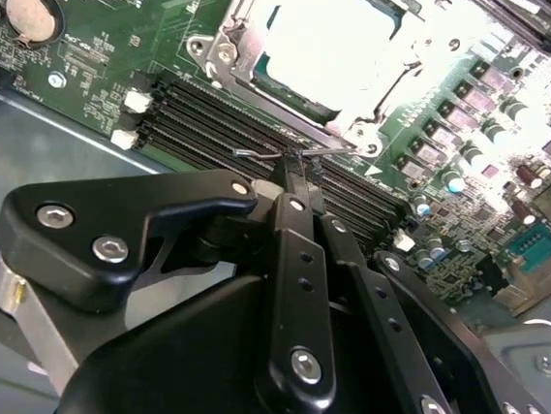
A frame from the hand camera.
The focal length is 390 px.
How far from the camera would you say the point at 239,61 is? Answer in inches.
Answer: 6.4 inches from the camera.
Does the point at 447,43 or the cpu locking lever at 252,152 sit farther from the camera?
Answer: That's the cpu locking lever at 252,152.
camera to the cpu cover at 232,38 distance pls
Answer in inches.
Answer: Close to 6.2 inches.
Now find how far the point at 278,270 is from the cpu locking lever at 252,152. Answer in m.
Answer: It's about 0.115 meters.
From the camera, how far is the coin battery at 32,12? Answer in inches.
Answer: The coin battery at 32,12 sits about 6.1 inches away.
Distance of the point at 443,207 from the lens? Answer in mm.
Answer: Roughly 207 millimeters from the viewpoint.
